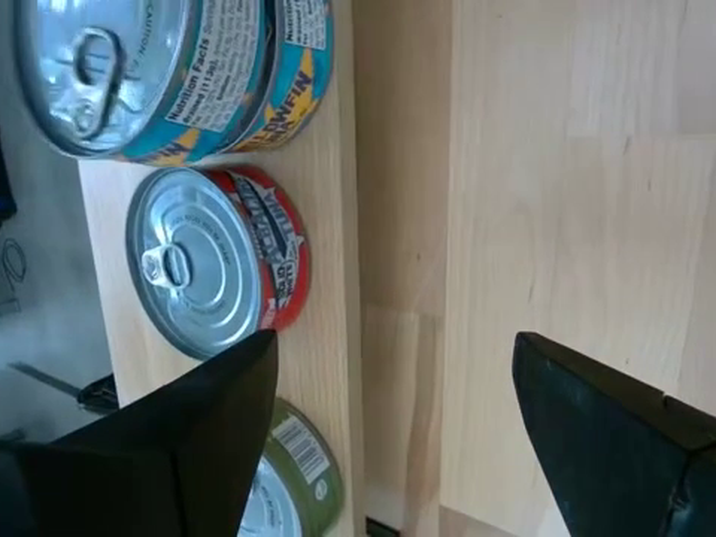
How far does the blue-labelled tin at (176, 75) sit to either side of the jaws?
[A] right by 5.9 centimeters [B] left by 5.9 centimeters
B
Along the approach axis, how far is the blue-labelled tin ahead of the jaws?
[A] 4.6 centimeters [B] 3.1 centimeters
A
Up or down in my own frame, to aim at the blue-labelled tin?
[A] down [B] up
B
